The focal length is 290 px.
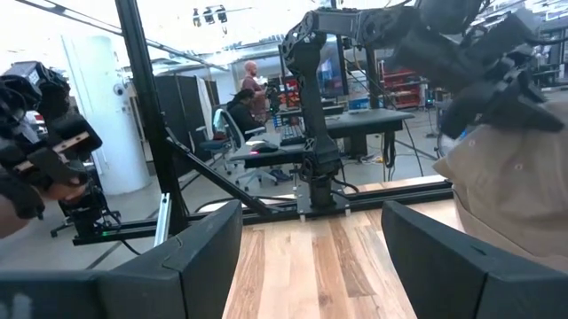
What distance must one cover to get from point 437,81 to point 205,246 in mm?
396

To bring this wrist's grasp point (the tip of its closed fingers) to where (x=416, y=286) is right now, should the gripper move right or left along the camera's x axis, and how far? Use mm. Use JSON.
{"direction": "right", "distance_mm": 28}

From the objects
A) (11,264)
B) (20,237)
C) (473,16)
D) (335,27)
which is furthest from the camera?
(20,237)

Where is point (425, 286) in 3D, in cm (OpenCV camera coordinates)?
(3.9, 3.5, 7.9)

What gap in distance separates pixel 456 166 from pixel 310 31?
1.189 feet

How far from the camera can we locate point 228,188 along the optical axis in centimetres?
69.5

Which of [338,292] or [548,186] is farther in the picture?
[338,292]

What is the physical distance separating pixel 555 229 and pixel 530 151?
0.10 metres

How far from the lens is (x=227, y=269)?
3.44 inches

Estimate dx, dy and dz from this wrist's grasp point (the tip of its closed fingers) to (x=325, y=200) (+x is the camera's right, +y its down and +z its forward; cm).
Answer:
(8.6, 7.6, 58.4)

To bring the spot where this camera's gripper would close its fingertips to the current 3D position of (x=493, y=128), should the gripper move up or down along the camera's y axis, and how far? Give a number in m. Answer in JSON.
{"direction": "up", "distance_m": 0.062}

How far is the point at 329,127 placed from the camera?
1.31m

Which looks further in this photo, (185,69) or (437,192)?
(185,69)

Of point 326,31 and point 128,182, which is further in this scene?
point 128,182

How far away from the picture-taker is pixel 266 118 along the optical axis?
354.5 cm

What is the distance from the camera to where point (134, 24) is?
0.60 m

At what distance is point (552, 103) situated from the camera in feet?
1.07

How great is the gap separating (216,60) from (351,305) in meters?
4.90

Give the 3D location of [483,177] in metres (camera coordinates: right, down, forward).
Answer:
(0.262, 0.021, 0.378)

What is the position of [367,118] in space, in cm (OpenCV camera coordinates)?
(38.7, -20.3, 134.5)

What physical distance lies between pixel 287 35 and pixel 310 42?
5.1 centimetres

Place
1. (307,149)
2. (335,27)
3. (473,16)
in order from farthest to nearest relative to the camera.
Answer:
(307,149) > (335,27) > (473,16)

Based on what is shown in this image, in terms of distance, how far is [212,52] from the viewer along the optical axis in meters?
4.70

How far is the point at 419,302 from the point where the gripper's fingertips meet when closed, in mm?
45

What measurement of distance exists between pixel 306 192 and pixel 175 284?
0.72 meters

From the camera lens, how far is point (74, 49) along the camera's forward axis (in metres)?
3.54

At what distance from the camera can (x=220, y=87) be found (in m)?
4.93
